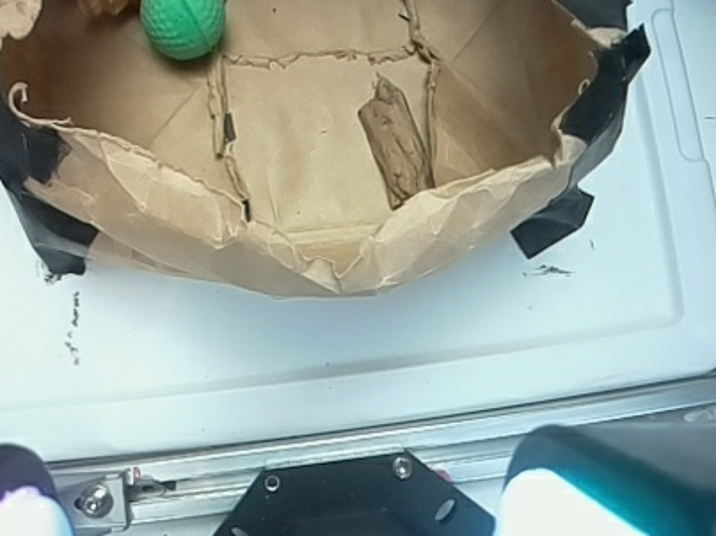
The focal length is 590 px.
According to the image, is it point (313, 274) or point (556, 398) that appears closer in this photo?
point (313, 274)

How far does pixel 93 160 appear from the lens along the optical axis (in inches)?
6.45

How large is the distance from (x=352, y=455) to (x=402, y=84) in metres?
0.19

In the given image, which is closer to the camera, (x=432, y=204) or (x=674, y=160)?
(x=432, y=204)

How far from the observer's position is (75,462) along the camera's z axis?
0.882ft

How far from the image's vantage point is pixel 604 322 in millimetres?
305

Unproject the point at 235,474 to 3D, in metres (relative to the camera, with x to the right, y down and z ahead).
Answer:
(-0.058, 0.100, 0.277)

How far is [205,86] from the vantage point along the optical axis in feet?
0.96

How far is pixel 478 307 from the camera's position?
29.8cm

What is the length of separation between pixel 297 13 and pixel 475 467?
0.807 ft

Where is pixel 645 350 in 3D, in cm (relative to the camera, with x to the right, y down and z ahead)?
(14.3, 4.1, 30.6)

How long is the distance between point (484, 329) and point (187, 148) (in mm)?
172

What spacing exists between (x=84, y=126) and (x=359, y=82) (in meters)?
0.14

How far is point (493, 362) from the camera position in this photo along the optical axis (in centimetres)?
29.6

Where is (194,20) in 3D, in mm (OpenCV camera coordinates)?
(-73, -114, 259)

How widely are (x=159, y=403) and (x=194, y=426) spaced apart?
0.02 meters

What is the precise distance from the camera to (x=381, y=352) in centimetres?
29.0

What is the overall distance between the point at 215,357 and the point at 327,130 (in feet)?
0.42

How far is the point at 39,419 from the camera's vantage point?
266 mm

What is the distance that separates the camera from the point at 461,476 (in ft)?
0.95
